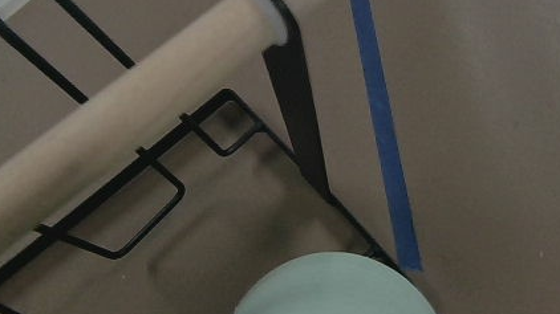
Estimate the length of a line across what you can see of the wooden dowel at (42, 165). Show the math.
Physical size ~ 1.3 cm
Edge pixels: (28, 146), (69, 199)
Size in pixels = sqrt((69 - 28)**2 + (199 - 146)**2) = 67 px
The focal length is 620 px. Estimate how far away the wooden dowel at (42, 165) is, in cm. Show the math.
Depth = focal length * physical size / size in pixels = 620 * 1.3 / 67 = 12.0 cm
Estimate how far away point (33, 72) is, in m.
0.335
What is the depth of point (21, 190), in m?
0.115
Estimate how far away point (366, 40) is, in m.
0.325
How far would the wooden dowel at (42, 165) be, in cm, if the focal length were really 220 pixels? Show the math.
Depth = focal length * physical size / size in pixels = 220 * 1.3 / 67 = 4.3 cm
